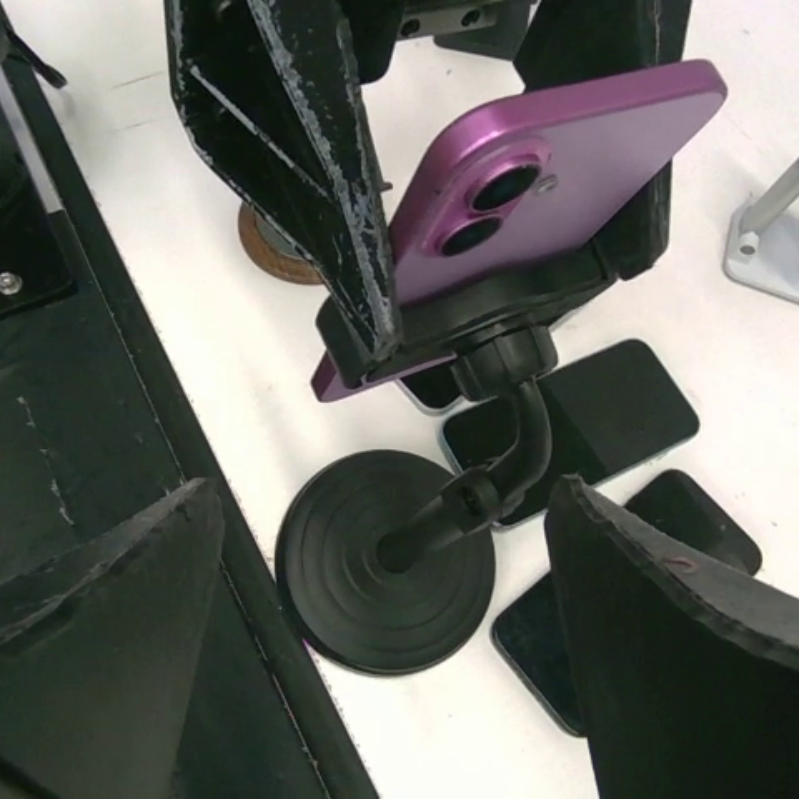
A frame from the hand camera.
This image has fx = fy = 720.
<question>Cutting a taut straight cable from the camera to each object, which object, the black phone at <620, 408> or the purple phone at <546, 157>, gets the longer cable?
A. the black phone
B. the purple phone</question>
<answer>A. the black phone</answer>
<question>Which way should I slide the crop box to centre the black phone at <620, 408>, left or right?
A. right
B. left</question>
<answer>A. right</answer>
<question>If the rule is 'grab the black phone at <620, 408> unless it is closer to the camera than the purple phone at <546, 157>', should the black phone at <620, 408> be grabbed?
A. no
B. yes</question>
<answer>B. yes</answer>
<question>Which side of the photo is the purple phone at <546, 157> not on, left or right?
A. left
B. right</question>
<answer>A. left</answer>
